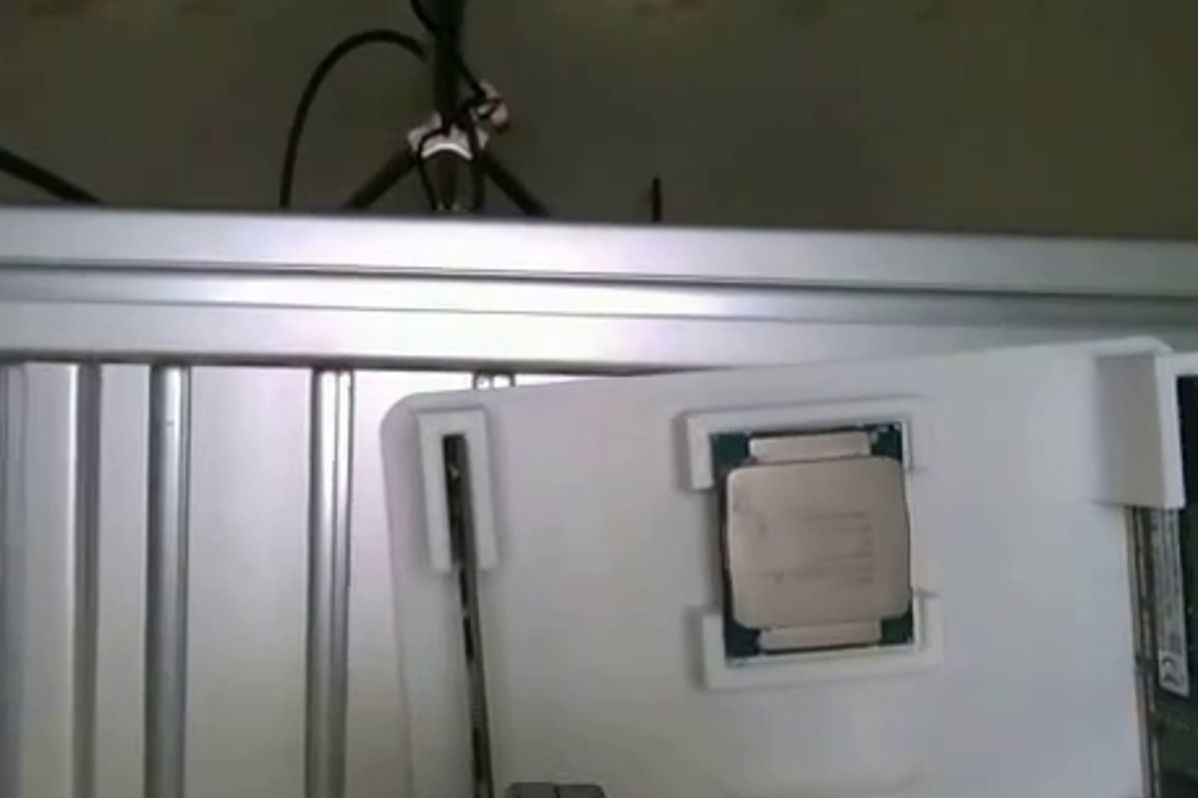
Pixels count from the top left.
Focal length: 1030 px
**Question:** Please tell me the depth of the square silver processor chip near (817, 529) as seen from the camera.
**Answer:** Close to 23.6 centimeters.

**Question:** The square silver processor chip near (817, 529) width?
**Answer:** It's about 4.2 centimeters across.

